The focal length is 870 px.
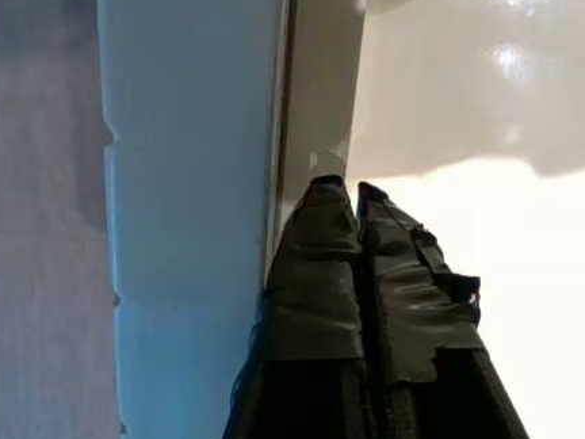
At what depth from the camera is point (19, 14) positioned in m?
0.517

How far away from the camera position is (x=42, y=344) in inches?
25.31

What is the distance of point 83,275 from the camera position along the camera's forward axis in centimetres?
61.0

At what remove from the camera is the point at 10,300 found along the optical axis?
621 mm

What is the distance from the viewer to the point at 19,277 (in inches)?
24.05
